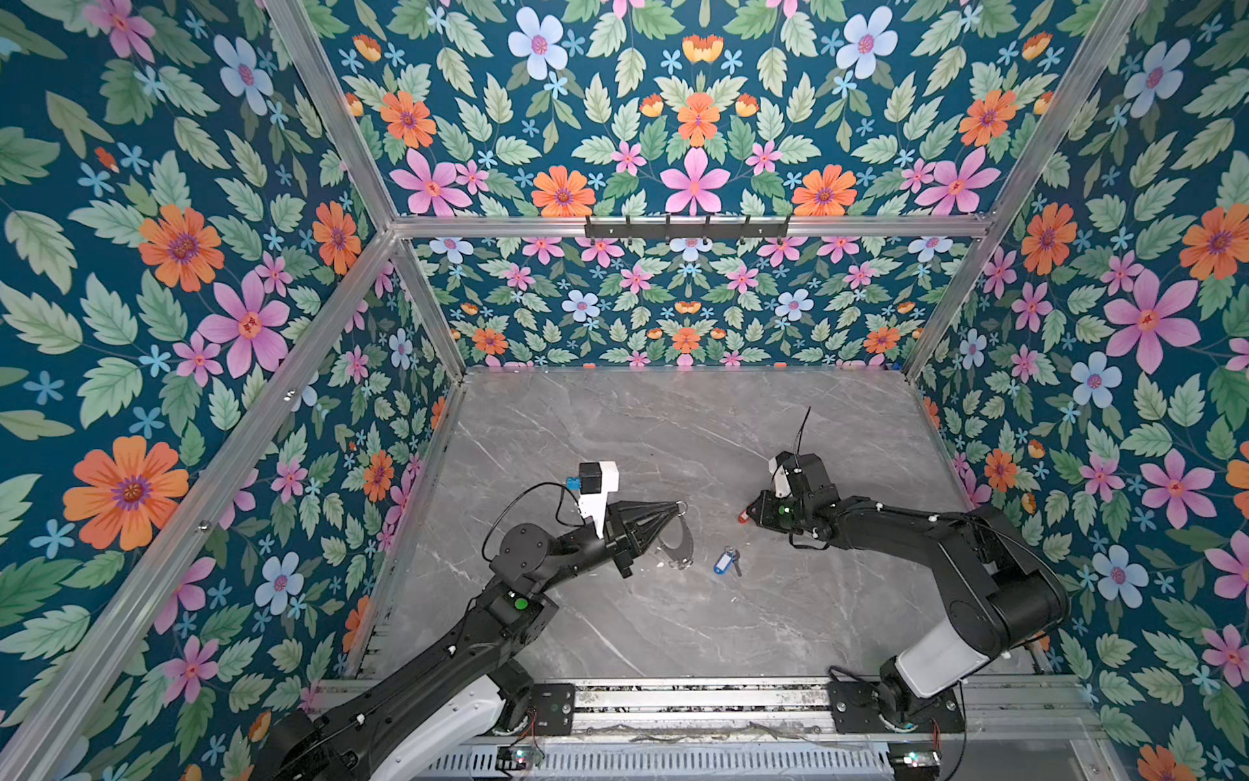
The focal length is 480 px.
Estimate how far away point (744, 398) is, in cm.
117.8
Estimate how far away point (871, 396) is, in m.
1.177
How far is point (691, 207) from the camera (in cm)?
93.6
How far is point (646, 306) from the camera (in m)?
1.125
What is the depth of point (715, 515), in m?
0.981
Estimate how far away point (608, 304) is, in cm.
111.9
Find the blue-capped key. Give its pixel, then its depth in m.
(725, 559), 0.915 m
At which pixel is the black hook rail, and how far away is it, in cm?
(630, 231), 93.5 cm
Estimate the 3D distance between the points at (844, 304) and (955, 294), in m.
0.231
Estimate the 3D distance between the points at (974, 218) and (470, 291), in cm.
106.9
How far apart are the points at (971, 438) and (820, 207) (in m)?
0.602
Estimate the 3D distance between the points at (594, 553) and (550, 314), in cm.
70.3
